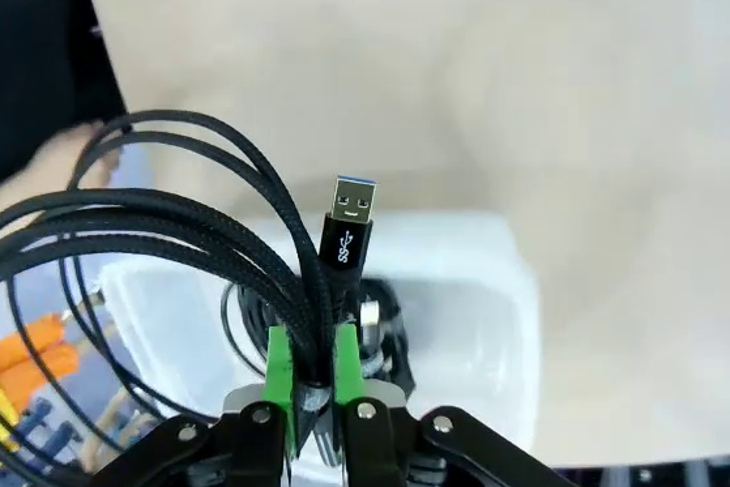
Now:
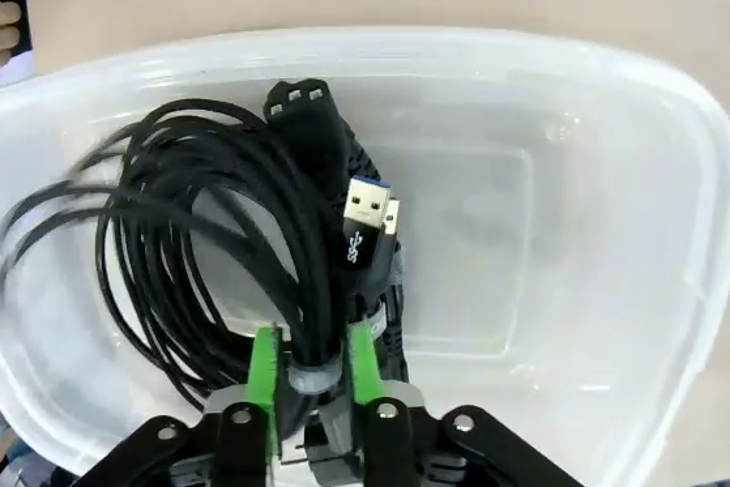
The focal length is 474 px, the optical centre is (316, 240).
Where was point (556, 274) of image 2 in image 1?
[503, 322]
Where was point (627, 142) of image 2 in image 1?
[541, 240]
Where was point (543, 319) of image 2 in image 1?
[500, 348]
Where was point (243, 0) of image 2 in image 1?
[289, 167]
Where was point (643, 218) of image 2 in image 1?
[560, 285]
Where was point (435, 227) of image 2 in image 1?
[421, 298]
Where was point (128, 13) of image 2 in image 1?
[217, 170]
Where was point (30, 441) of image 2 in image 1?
hidden
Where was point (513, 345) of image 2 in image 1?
[484, 364]
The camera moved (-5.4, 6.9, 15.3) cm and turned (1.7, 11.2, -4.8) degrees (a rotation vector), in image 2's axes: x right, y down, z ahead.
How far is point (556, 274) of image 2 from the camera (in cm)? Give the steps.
Match in image 1: (503, 322)
Lens distortion: too large to triangulate
Depth by eye ≈ 22.8 cm
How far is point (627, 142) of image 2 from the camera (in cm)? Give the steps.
Match in image 1: (541, 240)
Lens distortion: too large to triangulate
Depth by eye ≈ 19.4 cm
